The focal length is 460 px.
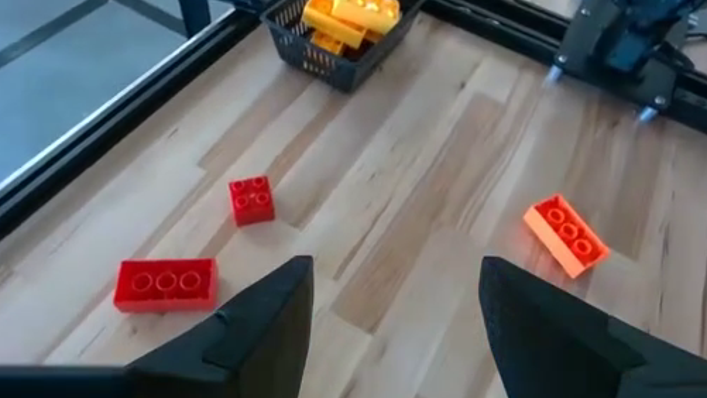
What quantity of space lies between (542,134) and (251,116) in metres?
0.289

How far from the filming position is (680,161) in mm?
453

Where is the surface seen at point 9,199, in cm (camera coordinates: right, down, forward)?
(-26.4, 0.1, 35.2)

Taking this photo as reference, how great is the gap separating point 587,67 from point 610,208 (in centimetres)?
17.0

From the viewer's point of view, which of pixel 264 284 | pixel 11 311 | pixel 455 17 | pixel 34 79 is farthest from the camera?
pixel 34 79

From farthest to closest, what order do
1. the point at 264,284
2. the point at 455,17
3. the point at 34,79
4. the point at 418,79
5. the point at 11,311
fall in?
the point at 34,79 > the point at 455,17 > the point at 418,79 > the point at 11,311 > the point at 264,284

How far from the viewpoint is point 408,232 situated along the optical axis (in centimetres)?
38.2

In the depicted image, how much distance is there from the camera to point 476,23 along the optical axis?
1.748ft

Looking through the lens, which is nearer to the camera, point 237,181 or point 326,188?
point 237,181

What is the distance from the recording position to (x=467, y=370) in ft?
1.060

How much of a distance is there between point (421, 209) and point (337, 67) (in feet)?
0.518

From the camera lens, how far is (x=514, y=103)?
0.480m

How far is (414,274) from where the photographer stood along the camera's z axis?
1.183 ft

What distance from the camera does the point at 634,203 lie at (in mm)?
418

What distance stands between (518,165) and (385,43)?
7.01 inches

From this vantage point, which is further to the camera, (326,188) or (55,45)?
(55,45)

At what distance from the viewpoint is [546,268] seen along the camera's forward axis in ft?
1.226

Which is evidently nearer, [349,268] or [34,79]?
[349,268]

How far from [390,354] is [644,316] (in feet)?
0.686

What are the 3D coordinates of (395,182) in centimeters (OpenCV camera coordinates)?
(3.8, -1.4, 40.9)

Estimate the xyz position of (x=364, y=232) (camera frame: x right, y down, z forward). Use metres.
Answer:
(0.009, 0.027, 0.378)

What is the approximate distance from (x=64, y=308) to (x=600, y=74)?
541 mm

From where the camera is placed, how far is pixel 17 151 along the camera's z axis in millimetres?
1432
